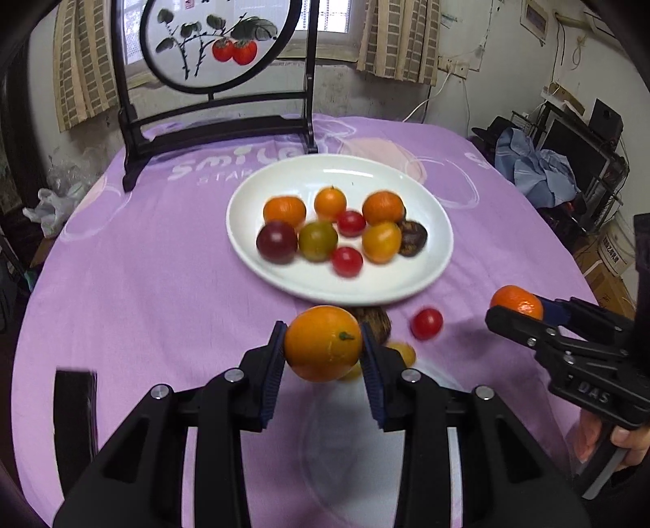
The nearer to the camera, of the smooth orange kumquat at (322, 343) and the red cherry tomato at (426, 322), is the smooth orange kumquat.
Checking the spot at pixel (152, 373) against the white plate at (440, 239), the farther from the camera turns out to be the white plate at (440, 239).
The z-distance from the camera to the spot at pixel (321, 280) is 233 mm.
